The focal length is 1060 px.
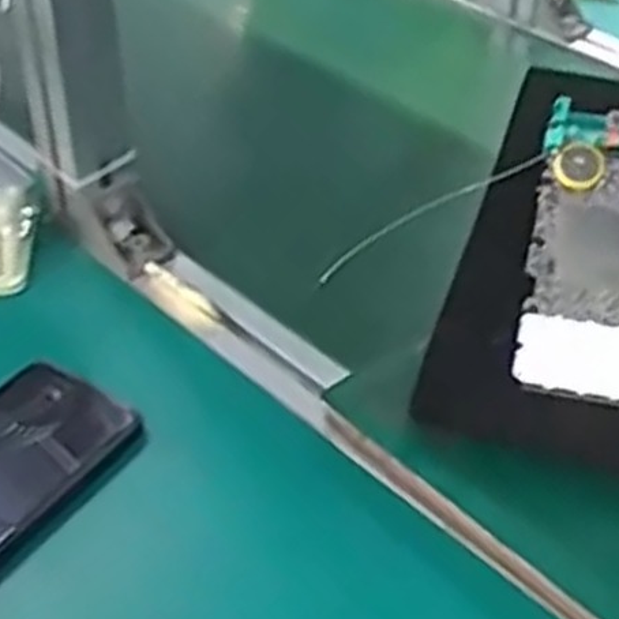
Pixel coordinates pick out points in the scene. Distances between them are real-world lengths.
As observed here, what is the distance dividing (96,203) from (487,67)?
17.65 inches

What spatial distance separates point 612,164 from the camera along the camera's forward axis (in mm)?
531

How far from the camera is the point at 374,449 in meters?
0.512

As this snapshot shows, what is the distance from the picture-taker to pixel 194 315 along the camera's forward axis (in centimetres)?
61.1

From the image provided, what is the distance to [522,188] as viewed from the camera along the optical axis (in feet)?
1.819

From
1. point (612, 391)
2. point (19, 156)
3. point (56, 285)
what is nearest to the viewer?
point (612, 391)

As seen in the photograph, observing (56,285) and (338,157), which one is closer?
(56,285)

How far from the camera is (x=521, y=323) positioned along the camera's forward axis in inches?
20.38

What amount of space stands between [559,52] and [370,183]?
217mm

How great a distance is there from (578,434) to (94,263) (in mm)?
312

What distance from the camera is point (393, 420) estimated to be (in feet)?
1.707

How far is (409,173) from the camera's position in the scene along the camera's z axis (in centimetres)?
99.1

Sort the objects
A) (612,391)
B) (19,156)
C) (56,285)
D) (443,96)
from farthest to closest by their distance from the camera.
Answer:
(443,96) → (19,156) → (56,285) → (612,391)

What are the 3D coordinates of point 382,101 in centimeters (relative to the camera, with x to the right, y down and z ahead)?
(6.8, -19.5, 97.8)

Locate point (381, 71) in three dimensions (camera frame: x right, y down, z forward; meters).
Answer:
(0.066, -0.219, 0.955)

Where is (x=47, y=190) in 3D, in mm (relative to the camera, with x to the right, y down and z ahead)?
(-159, -73, 649)

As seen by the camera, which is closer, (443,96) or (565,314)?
(565,314)

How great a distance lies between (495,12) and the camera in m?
0.915

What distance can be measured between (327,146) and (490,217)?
449mm

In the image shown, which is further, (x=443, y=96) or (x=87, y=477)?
(x=443, y=96)

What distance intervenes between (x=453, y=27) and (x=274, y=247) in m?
0.268

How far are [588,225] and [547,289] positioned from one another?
0.129ft

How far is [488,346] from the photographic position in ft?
1.706
